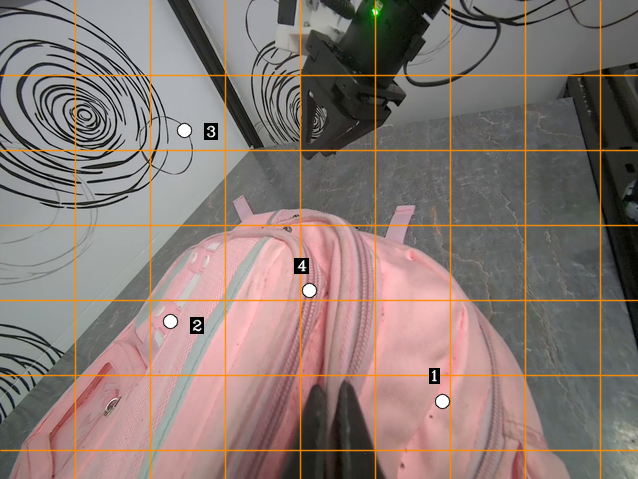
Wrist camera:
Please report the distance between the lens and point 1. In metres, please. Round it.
Around 0.11 meters
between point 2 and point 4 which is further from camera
Point 2
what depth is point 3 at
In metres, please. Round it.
Around 0.67 meters
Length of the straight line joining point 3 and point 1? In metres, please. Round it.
Around 0.74 meters
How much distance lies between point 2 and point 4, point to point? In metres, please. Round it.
Around 0.20 meters
